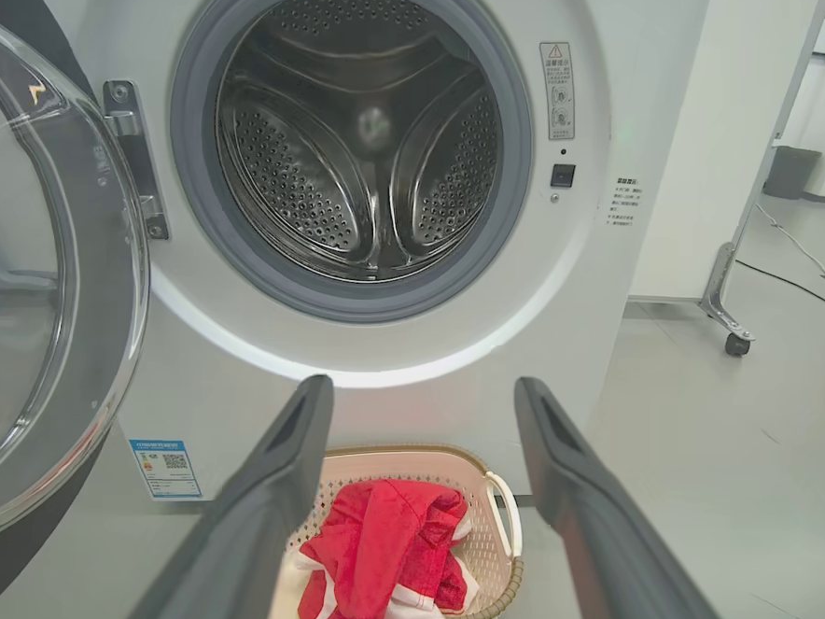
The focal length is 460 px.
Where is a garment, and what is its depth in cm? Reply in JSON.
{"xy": [391, 578], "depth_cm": 47.7}
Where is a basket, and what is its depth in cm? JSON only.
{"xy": [437, 464], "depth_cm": 58.2}
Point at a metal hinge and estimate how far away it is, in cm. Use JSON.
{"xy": [121, 106], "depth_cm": 38.7}
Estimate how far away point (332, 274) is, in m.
0.49
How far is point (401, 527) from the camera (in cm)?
50.2
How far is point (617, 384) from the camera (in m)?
1.05
